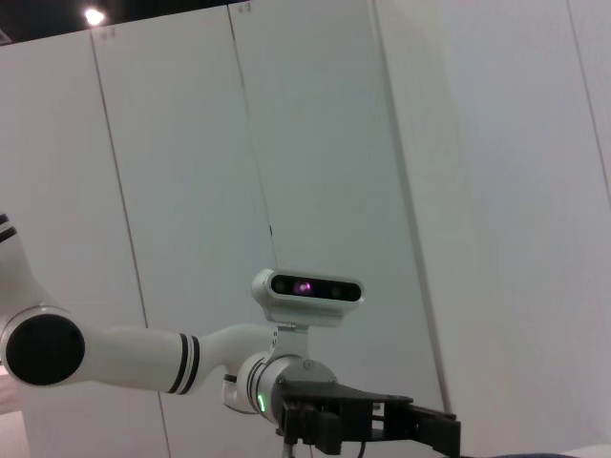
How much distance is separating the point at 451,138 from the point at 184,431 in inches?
39.09

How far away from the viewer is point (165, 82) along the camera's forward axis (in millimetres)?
1538

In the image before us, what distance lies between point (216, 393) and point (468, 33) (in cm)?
105.2

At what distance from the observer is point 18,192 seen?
5.023ft

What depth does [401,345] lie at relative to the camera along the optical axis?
1490 mm

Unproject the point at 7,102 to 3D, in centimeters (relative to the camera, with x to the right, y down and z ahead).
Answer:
(-81.3, -34.2, 155.6)

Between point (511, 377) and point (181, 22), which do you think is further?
point (181, 22)

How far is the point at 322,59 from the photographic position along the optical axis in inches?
59.89

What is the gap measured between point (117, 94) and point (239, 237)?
0.50 m

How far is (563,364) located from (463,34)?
1.876ft

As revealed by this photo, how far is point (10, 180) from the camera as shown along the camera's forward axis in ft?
5.03

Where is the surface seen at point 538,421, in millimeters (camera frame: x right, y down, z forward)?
(394, 331, 1013)

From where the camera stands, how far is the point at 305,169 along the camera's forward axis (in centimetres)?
151.3

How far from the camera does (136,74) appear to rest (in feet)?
5.06

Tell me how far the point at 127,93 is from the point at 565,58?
1.15 m

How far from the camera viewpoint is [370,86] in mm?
1512

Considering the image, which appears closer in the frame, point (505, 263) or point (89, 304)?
point (505, 263)

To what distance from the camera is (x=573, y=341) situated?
0.86 m

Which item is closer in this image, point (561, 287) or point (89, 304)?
point (561, 287)

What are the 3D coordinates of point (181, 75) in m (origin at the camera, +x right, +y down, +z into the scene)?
(-0.344, -0.410, 1.536)

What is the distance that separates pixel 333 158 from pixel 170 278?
0.53 meters
